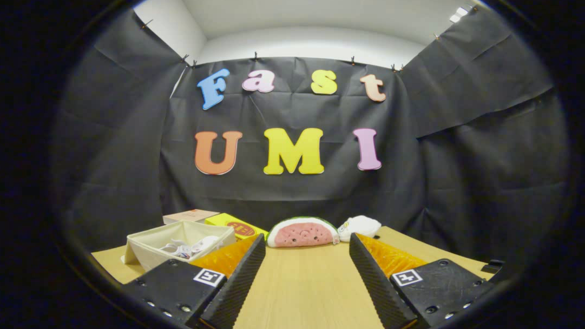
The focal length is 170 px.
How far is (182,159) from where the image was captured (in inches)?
38.81

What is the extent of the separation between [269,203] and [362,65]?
135.2cm

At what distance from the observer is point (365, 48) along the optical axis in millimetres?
1182

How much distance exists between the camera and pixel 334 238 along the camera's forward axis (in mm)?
635

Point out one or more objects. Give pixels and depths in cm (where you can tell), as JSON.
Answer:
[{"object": "watermelon-slice plush", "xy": [302, 232], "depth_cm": 62.1}, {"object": "wooden table", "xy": [302, 297]}, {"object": "yellow box", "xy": [235, 226]}, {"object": "white plush", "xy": [361, 226], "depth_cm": 63.3}, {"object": "flat tan box", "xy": [191, 214], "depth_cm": 68.5}, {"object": "shoe", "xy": [186, 250]}]

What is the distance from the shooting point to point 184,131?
3.398 ft

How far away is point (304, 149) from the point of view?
99.3 cm

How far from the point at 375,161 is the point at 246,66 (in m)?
1.247

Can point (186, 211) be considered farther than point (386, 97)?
No

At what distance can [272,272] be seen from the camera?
41.4cm

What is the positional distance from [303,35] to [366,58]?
683 millimetres

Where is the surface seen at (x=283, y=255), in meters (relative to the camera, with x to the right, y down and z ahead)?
(-0.043, 0.375, 0.546)

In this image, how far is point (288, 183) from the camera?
0.964 m

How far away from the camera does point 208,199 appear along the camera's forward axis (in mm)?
941

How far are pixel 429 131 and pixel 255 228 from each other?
1.171 meters

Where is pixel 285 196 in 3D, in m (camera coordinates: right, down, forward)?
(-0.041, 0.200, 0.948)

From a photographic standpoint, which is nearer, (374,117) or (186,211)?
(186,211)
